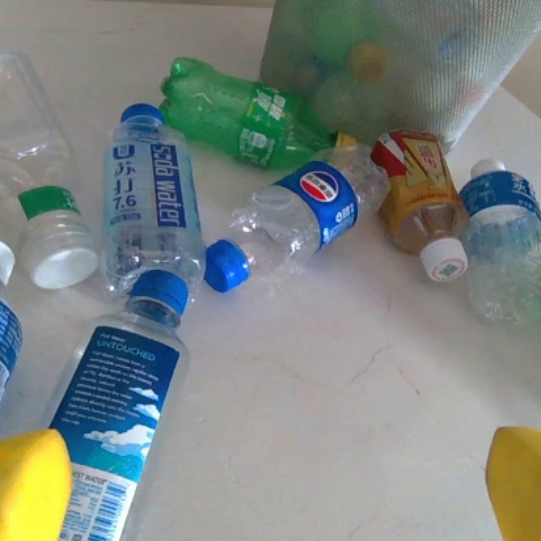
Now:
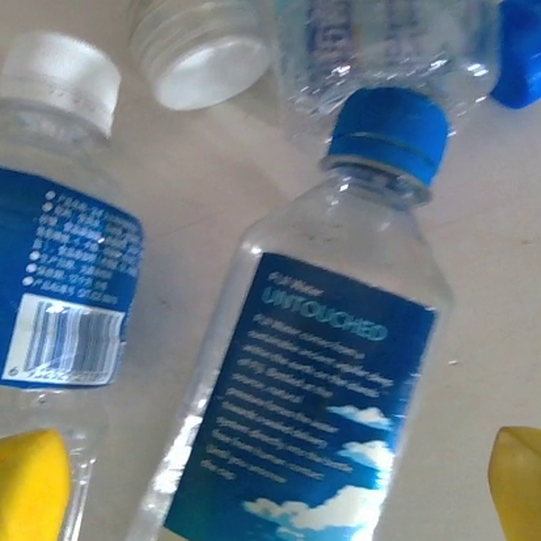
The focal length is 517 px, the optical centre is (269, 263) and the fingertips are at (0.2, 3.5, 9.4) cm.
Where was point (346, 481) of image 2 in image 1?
[137, 422]
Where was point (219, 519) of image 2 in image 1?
[70, 443]
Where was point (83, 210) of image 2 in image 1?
[1, 308]
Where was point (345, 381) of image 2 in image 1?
[136, 377]
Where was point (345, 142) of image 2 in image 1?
[138, 291]
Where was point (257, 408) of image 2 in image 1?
[92, 390]
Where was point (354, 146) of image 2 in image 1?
[142, 292]
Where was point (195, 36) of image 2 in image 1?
[61, 245]
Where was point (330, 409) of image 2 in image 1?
[129, 388]
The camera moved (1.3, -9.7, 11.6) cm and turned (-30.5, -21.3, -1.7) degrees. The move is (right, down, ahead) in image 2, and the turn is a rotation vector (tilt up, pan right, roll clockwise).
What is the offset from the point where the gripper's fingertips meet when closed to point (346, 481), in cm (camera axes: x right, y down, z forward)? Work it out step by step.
In image 1: (137, 422)
Lens distortion: small
With the camera's turn undone = (137, 422) rotated by (30.5, 21.3, 1.7) degrees = (337, 135)
Parallax in y = 135 - 481 = -346 px
Pixels from centre = 135 - 263 = -128 px
Depth = (focal length · move down - pixels from centre · move ahead) / parallax = (517 · (-9.7) - (-128) · 11.6) / (-346) = (-5014.9 - (-1484.8)) / (-346) = -3530.1 / (-346) = 10.2 cm
Right of the camera = (x - centre x) · depth / focal length = (346 - 269) · 10.2 / 517 = 1.5 cm
Down from the camera = (y - centre y) · depth / focal length = (481 - 263) · 10.2 / 517 = 4.3 cm
Offset = (right, down, depth) - fingertips = (1.5, 4.3, 10.2) - (0.2, 3.5, 9.4) = (1.3, 0.8, 0.8) cm
Would the fingertips close on that exact spot? maybe
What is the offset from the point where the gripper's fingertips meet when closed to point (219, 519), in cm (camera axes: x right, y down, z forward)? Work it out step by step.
In image 1: (70, 443)
Lens distortion: small
With the camera's turn undone = (70, 443) rotated by (30.5, 21.3, 1.7) degrees = (278, 152)
Parallax in y = 152 - 519 = -367 px
Pixels from centre = 152 - 263 = -111 px
Depth = (focal length · move down - pixels from centre · move ahead) / parallax = (517 · (-9.7) - (-111) · 11.6) / (-367) = (-5014.9 - (-1287.6)) / (-367) = -3727.3 / (-367) = 10.2 cm
Right of the camera = (x - centre x) · depth / focal length = (219 - 269) · 10.2 / 517 = -1.0 cm
Down from the camera = (y - centre y) · depth / focal length = (519 - 263) · 10.2 / 517 = 5.1 cm
Offset = (right, down, depth) - fingertips = (-1.0, 5.1, 10.2) - (0.2, 3.5, 9.4) = (-1.2, 1.6, 0.8) cm
Would the fingertips close on that exact spot? maybe
